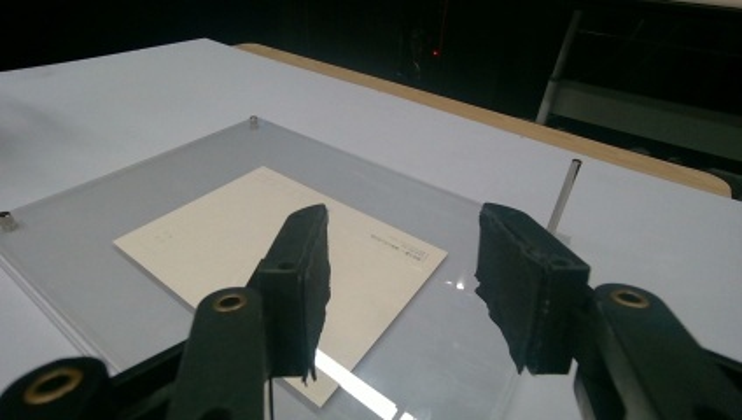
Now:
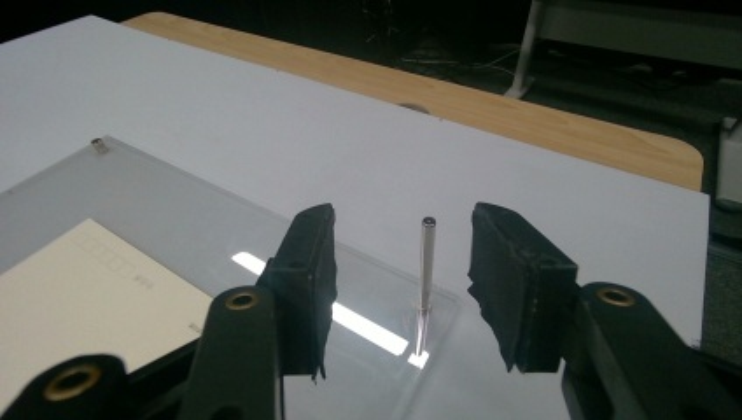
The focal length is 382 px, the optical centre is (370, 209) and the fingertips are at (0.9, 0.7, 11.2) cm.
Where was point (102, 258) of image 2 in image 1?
[283, 191]
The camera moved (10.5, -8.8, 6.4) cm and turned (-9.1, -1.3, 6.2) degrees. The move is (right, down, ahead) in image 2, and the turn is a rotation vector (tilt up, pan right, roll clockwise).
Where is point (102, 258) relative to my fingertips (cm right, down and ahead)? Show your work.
In image 1: (283, 191)
Lens distortion: small
Corrected for the turn = (283, 191) rotated by (9.1, 1.3, -6.2) degrees = (286, 139)
Parallax in x = 286 − 102 = 184 px
Pixels from centre = 286 − 370 = -84 px
Depth = (focal length × move right − pixels from centre × move ahead) / parallax = (382 × 10.5 − (-84) × 6.4) / 184 = (4011 − (-537.6)) / 184 = 4548.6 / 184 = 24.7 cm
Right of the camera ≈ -17.5 cm
Down from the camera ≈ 3.2 cm
From the fingertips = (right, down, depth) − fingertips = (-17.5, 3.2, 24.7) − (0.9, 0.7, 11.2) = (-18.4, 2.5, 13.5) cm
Would the fingertips close on that exact spot? no
